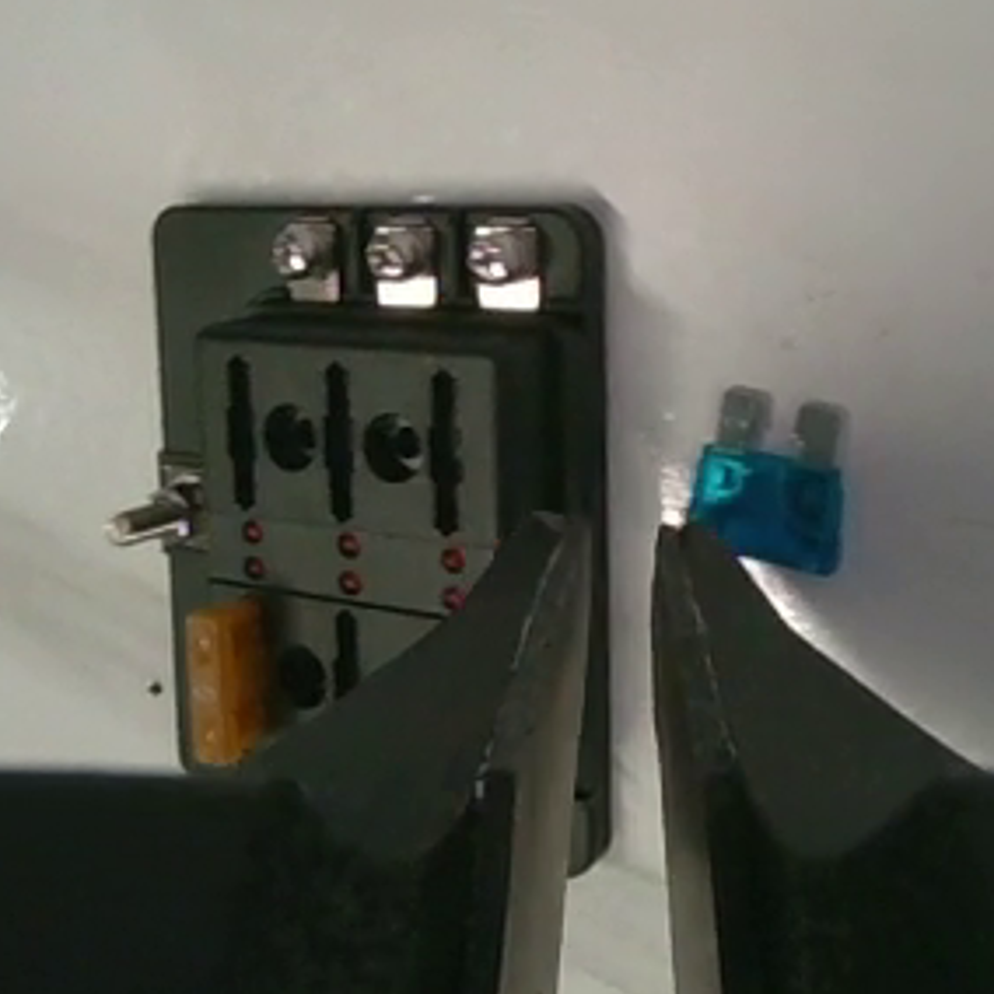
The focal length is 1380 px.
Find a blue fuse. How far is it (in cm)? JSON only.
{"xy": [768, 502], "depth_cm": 15.8}
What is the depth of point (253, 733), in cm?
17.0
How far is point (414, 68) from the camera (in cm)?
17.8
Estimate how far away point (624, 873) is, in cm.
17.9
